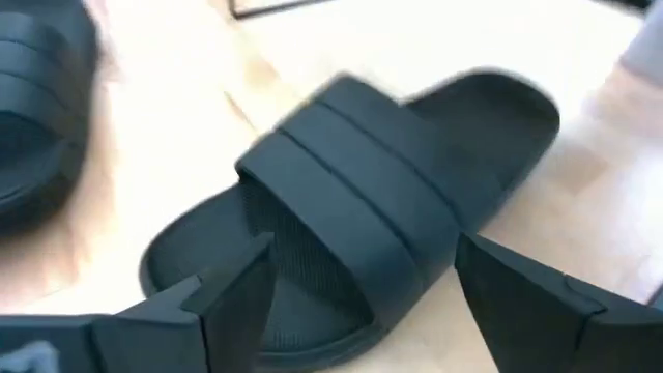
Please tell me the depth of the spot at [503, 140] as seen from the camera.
about 17.7 centimeters
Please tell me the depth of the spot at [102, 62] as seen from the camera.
about 27.4 centimeters
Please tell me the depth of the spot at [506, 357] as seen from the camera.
about 7.9 centimeters
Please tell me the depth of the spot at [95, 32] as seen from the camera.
about 28.0 centimeters
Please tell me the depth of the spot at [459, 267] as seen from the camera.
about 10.2 centimeters
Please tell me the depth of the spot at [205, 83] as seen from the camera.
about 26.4 centimeters
